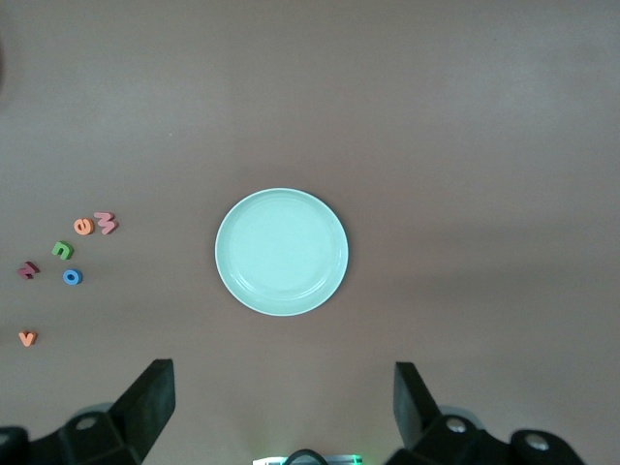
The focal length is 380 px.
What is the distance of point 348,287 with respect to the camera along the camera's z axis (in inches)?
23.42

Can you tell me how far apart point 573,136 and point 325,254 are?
40.5 centimetres

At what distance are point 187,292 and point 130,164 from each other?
215 millimetres

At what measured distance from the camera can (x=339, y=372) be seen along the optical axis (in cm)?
62.6

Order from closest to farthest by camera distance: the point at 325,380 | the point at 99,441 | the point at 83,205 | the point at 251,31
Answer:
the point at 99,441 < the point at 251,31 < the point at 83,205 < the point at 325,380

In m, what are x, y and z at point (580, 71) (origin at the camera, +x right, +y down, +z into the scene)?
(0.379, -0.230, 0.525)

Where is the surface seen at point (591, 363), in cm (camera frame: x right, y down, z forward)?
(46.3, 21.6, 61.7)

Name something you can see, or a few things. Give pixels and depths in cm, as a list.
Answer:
- green plate (281,252): 58.0 cm

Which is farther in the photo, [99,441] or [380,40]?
[380,40]

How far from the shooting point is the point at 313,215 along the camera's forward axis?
1.850ft

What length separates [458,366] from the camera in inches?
24.41

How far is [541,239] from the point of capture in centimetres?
57.5

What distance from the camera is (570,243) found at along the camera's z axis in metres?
0.576

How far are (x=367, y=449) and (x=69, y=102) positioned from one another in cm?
73.8

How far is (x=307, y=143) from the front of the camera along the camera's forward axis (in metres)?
0.549

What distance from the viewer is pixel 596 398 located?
62.7cm

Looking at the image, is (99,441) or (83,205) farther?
(83,205)

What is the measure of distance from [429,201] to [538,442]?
0.496 m
